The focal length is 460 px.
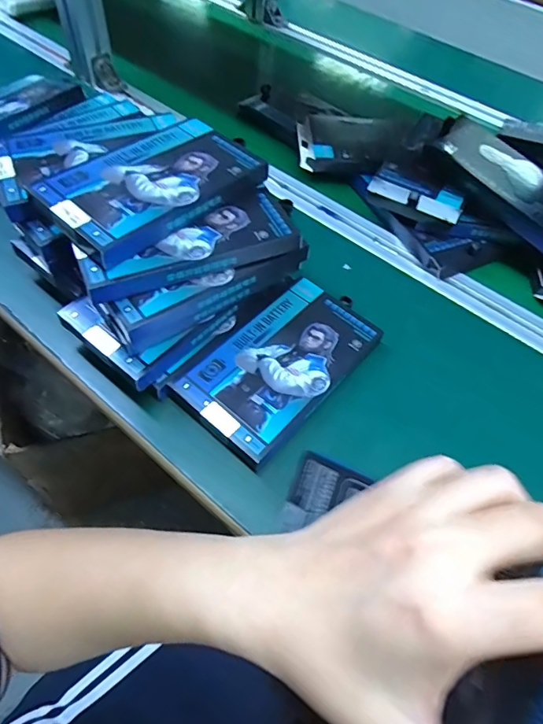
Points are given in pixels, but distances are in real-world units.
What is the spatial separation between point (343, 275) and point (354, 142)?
0.632ft

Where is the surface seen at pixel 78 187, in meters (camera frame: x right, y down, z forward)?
(-0.142, -0.128, 0.339)

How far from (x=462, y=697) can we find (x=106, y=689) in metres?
0.354

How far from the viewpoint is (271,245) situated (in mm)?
353

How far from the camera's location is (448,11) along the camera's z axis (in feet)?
1.140

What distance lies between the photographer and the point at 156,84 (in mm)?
638

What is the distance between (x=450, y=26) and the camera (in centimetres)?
35.3

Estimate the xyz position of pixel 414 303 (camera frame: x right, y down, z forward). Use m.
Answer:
(0.136, -0.056, 0.439)

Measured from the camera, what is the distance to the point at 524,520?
17.3 cm

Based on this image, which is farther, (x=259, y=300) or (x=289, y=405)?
(x=259, y=300)

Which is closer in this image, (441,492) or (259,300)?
(441,492)

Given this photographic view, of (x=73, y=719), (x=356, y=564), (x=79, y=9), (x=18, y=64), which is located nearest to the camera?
(x=356, y=564)

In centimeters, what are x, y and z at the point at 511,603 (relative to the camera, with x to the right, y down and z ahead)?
(7.9, 7.9, 15.2)

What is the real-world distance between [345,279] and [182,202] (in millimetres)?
174

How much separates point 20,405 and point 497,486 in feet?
2.574

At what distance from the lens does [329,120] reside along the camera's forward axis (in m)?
0.565

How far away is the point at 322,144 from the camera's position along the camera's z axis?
0.521 meters

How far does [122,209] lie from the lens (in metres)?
0.327

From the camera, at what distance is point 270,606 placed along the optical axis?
187 millimetres

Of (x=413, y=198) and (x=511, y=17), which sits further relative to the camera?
(x=413, y=198)

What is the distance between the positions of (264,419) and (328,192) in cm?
32.9

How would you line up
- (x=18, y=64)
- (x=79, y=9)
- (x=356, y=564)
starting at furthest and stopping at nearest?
(x=18, y=64)
(x=79, y=9)
(x=356, y=564)

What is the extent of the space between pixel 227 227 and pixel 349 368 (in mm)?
148
